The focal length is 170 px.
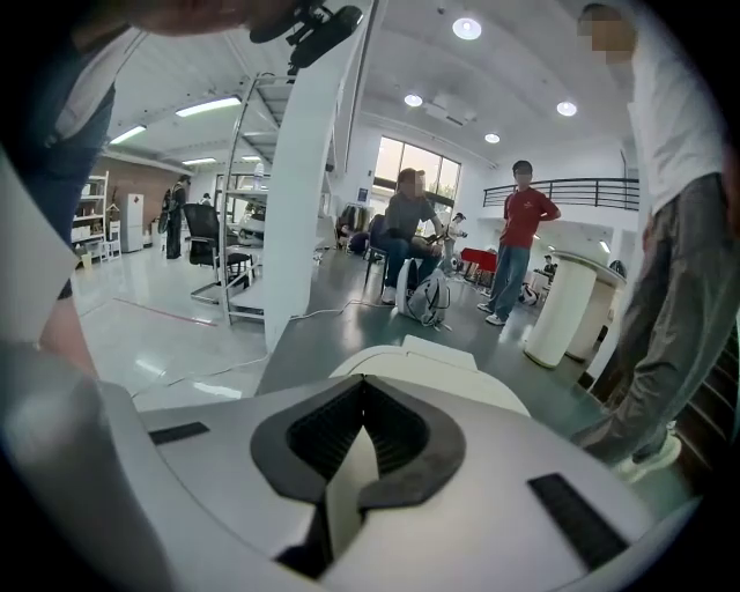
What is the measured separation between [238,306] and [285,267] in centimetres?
78.8

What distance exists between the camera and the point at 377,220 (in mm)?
1918

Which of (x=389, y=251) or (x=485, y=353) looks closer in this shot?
(x=485, y=353)

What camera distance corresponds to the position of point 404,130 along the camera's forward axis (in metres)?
5.08

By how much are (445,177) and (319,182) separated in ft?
24.47

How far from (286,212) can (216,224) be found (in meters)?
1.48

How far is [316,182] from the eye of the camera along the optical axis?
78.7 centimetres

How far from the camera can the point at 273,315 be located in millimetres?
997

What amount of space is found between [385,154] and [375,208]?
2.19m

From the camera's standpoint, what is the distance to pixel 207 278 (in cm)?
187.7

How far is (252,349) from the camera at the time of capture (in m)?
1.03

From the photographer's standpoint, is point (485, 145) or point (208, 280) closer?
point (208, 280)

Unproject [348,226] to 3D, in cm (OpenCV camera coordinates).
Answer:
(-68.5, -223.8, 575.6)

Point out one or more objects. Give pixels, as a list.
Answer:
- lid [434, 363]

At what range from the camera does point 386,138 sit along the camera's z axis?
5.37 meters

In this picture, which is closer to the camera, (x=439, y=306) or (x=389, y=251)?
(x=439, y=306)

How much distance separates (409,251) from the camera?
147.5 cm

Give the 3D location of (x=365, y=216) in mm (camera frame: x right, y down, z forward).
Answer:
(-92, -2581, 5772)
